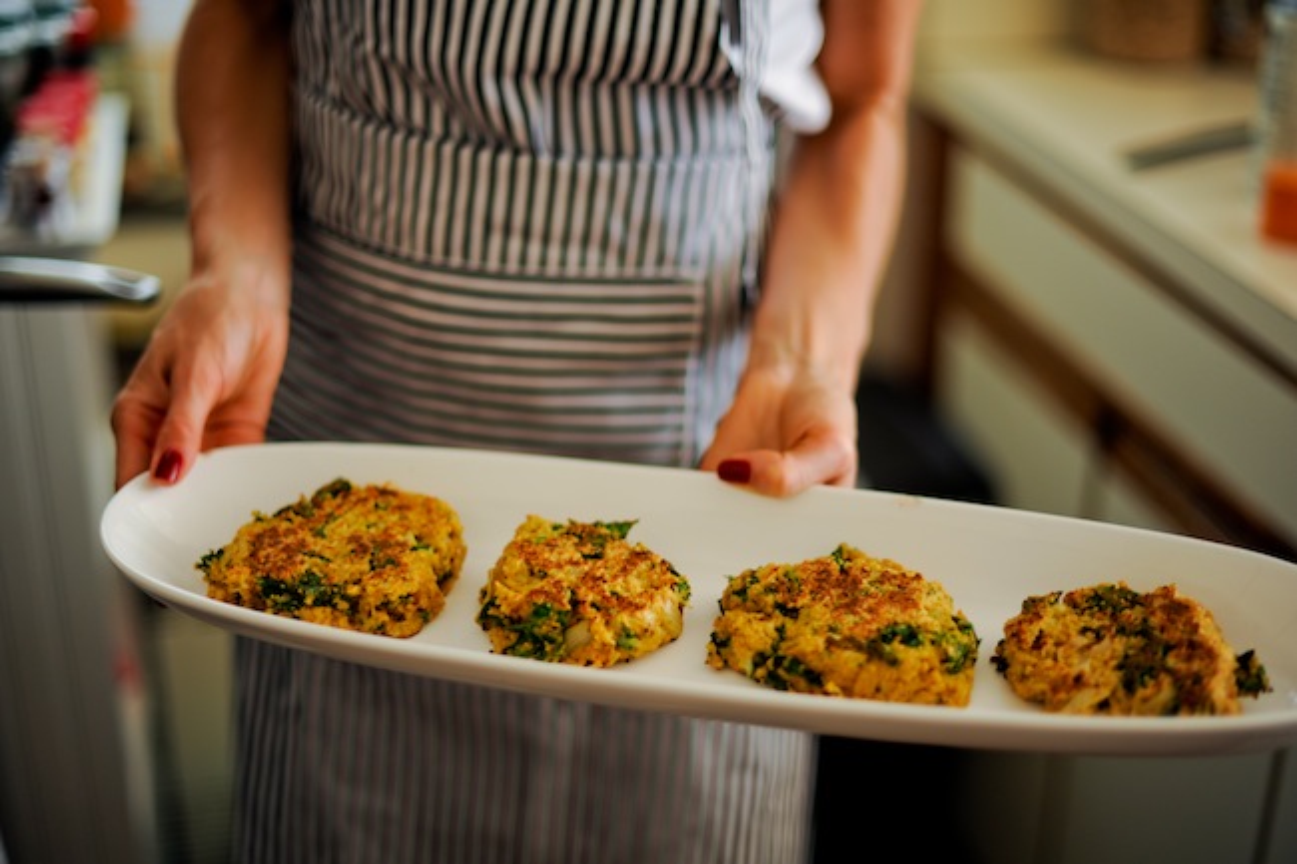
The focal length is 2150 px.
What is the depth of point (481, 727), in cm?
94.5
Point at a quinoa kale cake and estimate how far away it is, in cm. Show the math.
Pixel: (847, 631)
Opposite edges: (719, 615), (976, 649)
Apparent size = √((976 - 719)² + (649 - 615)²) = 259 px
Physical size ≈ 9.3 cm
Distance from the camera = focal length × physical size / apparent size = 2150 × 9.3 / 259 = 77.2 cm
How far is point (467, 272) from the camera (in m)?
0.924
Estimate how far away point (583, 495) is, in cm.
84.5
